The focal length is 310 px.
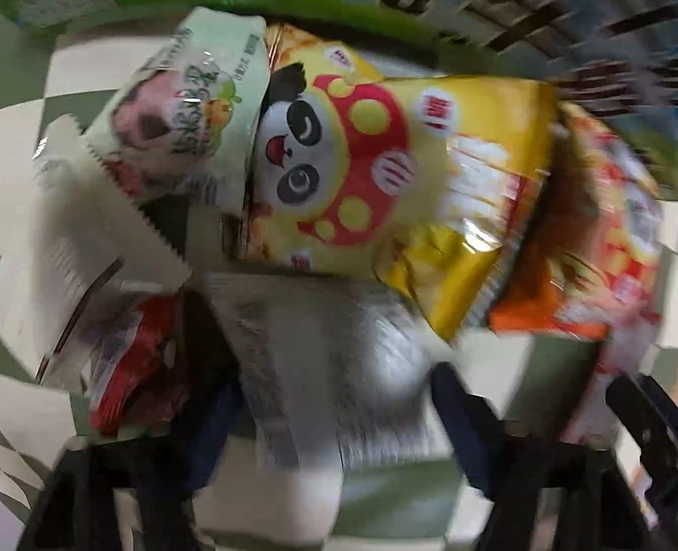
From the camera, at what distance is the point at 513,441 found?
0.065 metres

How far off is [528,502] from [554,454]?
2.0 cm

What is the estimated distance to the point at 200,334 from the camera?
119mm

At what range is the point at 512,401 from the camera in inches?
6.03

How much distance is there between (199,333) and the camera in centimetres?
11.9

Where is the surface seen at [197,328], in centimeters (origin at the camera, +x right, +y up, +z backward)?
(-5.9, -2.2, -11.9)

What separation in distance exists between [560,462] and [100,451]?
125 mm

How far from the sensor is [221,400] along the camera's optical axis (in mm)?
88

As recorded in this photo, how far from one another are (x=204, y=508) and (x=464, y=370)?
169 millimetres

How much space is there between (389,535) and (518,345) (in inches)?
5.83

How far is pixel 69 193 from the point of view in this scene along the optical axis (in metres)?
0.064

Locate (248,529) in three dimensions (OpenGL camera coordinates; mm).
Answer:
(-54, -156, -137)

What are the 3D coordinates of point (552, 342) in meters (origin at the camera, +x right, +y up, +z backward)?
(0.126, -0.040, -0.149)

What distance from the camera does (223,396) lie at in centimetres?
9.0

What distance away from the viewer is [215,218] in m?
0.115

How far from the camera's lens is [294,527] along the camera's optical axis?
0.459 ft
